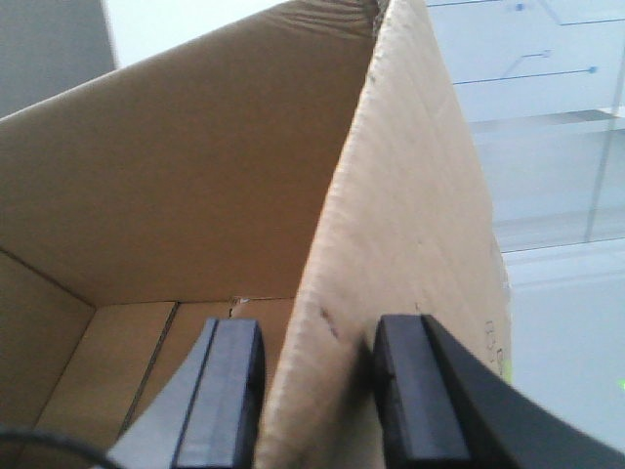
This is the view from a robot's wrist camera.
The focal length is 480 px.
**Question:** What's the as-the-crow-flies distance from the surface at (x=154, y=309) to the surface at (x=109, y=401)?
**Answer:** 0.085 metres

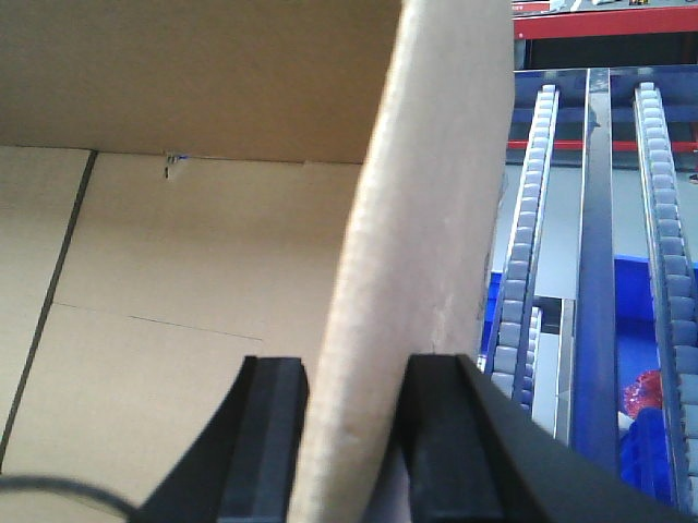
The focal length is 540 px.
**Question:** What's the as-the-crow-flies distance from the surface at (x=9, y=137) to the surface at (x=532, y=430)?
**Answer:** 0.475 metres

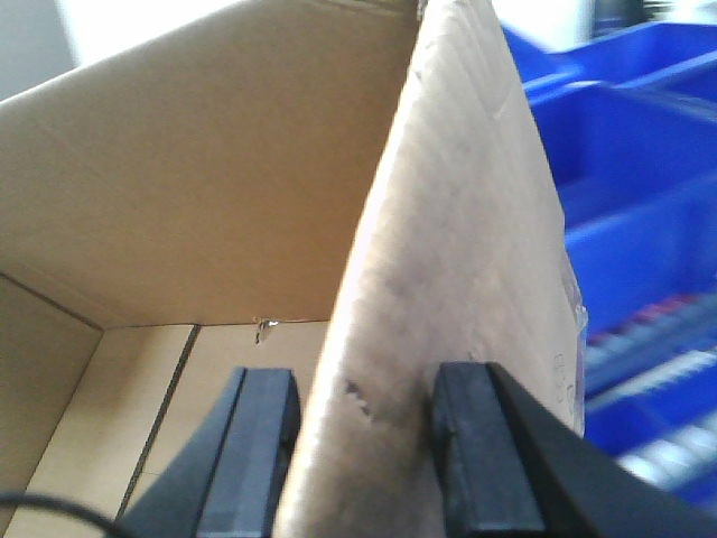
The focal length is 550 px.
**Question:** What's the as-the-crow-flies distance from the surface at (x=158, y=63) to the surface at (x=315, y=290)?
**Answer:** 0.177 metres

